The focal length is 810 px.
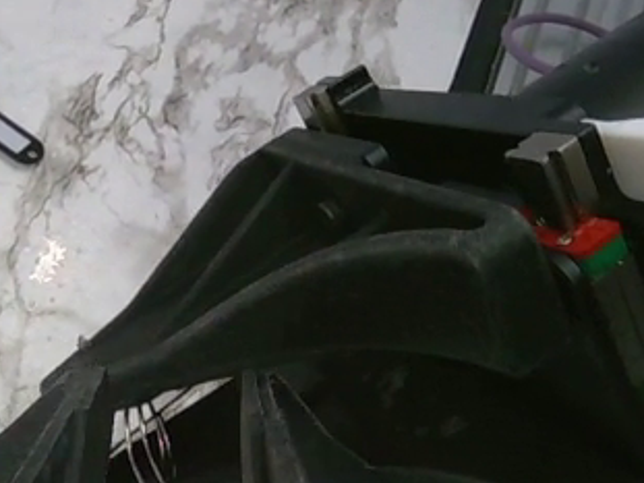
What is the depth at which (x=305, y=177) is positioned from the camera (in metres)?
0.17

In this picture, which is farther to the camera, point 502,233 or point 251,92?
point 251,92

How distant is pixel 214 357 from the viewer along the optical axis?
154 millimetres

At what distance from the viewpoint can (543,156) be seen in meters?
0.12

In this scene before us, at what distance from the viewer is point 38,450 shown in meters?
0.10

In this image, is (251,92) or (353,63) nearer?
(251,92)

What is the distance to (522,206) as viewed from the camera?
128 mm

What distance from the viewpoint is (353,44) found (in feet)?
1.84

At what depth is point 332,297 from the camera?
135 mm

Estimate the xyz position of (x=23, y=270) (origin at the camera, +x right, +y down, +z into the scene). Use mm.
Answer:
(-163, 16, 428)

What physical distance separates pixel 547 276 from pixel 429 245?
0.02 m

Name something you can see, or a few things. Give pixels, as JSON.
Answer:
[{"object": "wire coils", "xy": [143, 448]}]

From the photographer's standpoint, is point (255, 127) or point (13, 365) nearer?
point (13, 365)

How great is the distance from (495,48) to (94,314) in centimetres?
34.5

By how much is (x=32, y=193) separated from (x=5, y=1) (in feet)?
0.44

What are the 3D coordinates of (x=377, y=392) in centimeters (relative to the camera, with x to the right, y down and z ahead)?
(1.1, 3.2, 17.2)

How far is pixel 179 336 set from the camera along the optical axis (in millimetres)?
157

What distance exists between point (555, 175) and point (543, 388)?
4.2 cm
